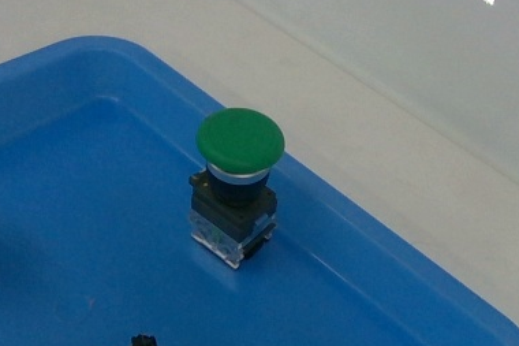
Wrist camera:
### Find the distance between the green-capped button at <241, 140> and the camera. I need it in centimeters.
23.4 centimeters

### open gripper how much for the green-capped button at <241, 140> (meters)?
0.036 meters

